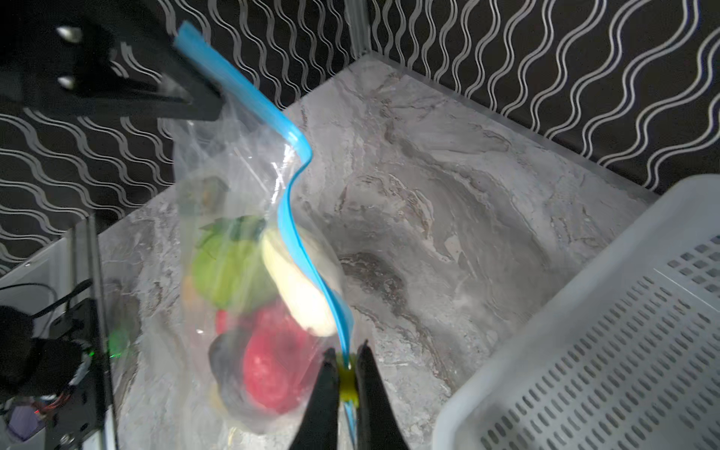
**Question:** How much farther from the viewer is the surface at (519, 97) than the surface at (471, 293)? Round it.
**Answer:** It's 12 cm farther away.

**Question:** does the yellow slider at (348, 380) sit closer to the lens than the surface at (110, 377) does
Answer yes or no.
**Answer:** Yes.

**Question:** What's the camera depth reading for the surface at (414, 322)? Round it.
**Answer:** Approximately 31 cm.

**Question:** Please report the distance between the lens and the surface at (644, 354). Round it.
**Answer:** Looks like 25 cm.

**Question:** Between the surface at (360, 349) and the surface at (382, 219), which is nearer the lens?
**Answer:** The surface at (360, 349) is closer to the camera.

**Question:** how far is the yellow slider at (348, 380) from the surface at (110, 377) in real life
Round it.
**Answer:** I get 46 cm.

